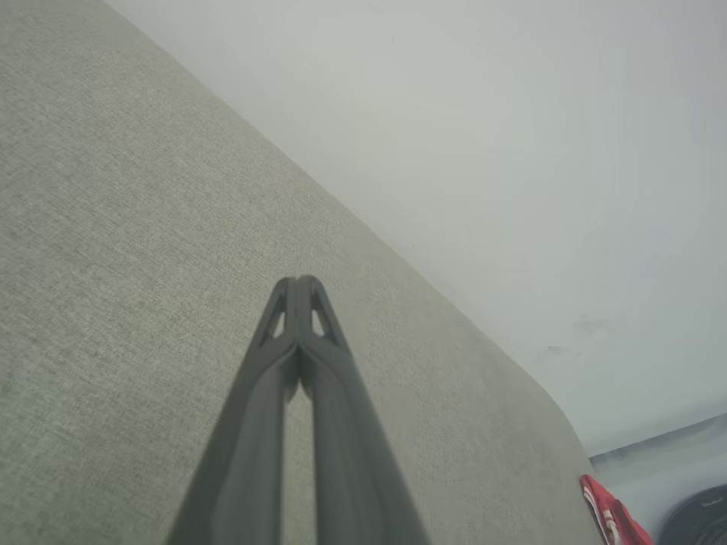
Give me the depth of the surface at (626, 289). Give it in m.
0.795m

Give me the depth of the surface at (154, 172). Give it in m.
0.237m

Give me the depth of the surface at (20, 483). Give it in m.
0.119m

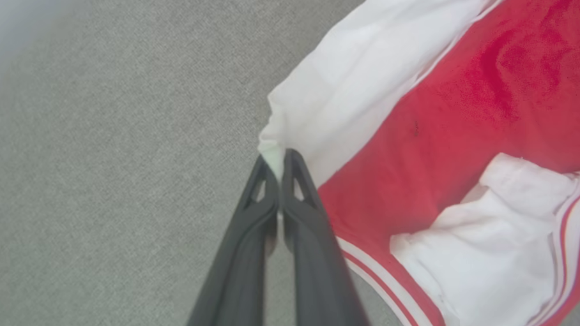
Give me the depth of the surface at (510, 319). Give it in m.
0.188m

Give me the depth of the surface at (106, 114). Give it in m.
0.265m

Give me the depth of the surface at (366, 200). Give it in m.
0.221m

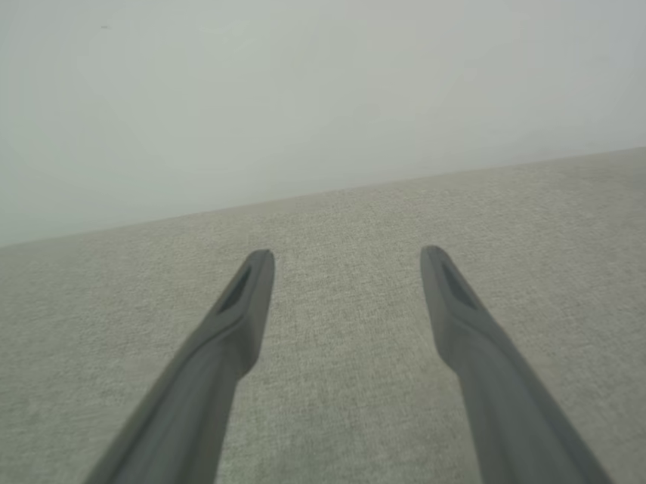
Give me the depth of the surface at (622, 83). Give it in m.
0.498m

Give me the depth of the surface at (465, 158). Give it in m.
0.540m

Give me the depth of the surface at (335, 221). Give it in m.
0.295m

